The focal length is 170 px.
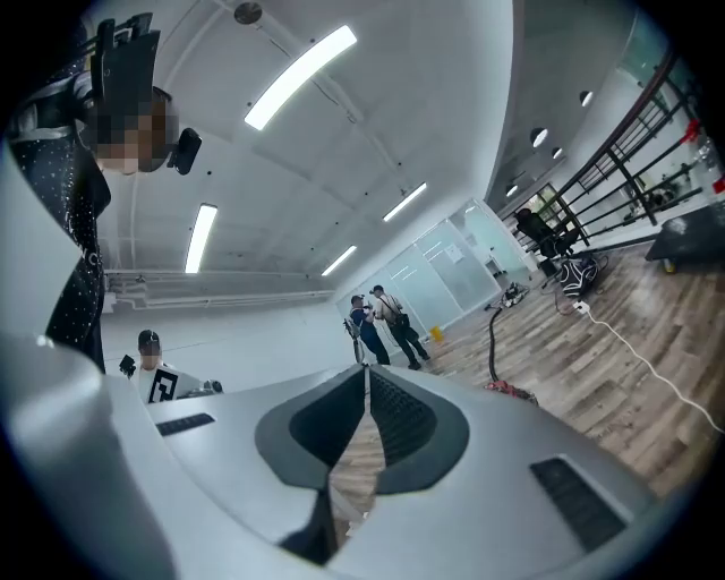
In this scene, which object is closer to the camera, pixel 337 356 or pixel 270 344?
pixel 270 344

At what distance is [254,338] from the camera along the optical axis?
3.378 metres

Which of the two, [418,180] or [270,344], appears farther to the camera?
[418,180]

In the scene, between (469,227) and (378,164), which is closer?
(378,164)

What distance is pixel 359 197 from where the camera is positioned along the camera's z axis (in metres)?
3.995

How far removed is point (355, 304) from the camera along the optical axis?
3183 millimetres

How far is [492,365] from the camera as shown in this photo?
1358mm

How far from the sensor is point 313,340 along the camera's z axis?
15.062 ft

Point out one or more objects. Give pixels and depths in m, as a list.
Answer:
- hose (492, 355): 1.526 m

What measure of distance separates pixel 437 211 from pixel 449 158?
1.462 metres

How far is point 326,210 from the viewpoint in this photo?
386.7 centimetres

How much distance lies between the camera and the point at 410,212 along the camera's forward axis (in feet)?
15.290

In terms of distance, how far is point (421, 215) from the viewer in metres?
4.536

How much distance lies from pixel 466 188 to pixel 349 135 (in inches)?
131.90

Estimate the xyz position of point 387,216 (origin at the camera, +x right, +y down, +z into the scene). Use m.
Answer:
(0.530, -1.613, 3.760)

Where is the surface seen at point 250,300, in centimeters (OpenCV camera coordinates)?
(-251.7, 30.6, 337.2)

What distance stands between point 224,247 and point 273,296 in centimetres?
155.3

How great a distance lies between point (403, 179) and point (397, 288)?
10.011ft
